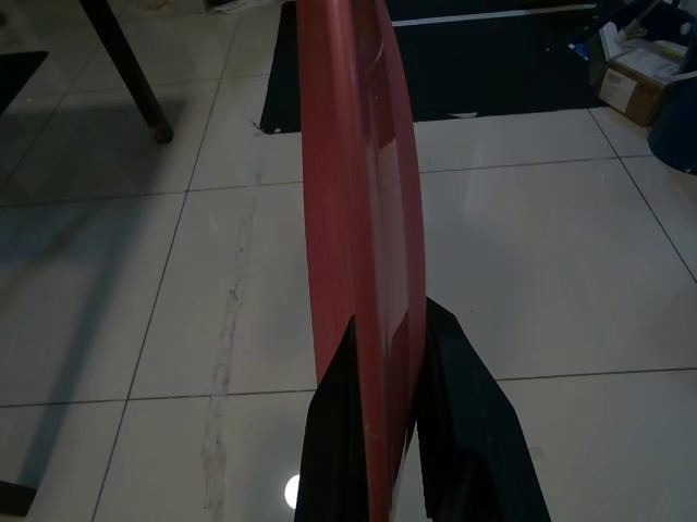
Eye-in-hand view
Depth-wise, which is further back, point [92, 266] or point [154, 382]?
point [92, 266]

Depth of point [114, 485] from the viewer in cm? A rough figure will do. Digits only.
76

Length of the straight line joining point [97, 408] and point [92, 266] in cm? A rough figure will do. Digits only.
36

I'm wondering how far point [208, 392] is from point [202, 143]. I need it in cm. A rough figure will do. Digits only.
76

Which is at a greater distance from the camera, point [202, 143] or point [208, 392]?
point [202, 143]

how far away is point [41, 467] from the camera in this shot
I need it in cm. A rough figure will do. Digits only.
79

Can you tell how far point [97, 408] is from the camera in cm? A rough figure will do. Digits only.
84

